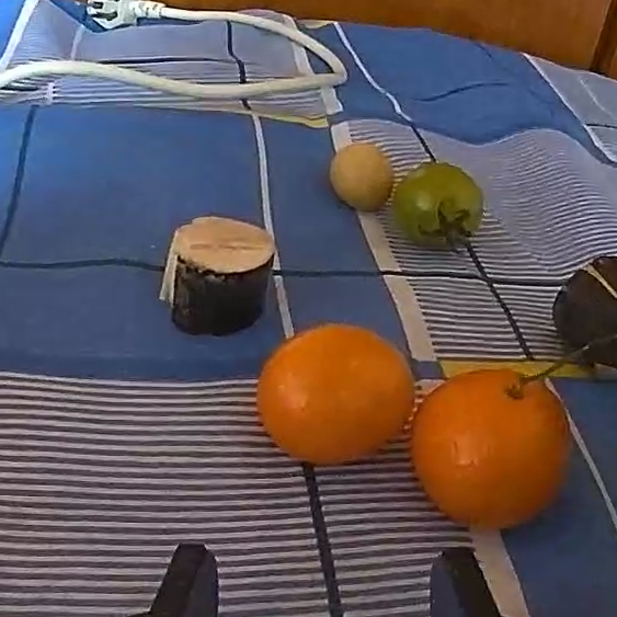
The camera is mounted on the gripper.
The green fruit at 438,203 has a width of 3.3cm.
Relative to the camera, the green fruit at 438,203 sits at a depth of 23.0cm.
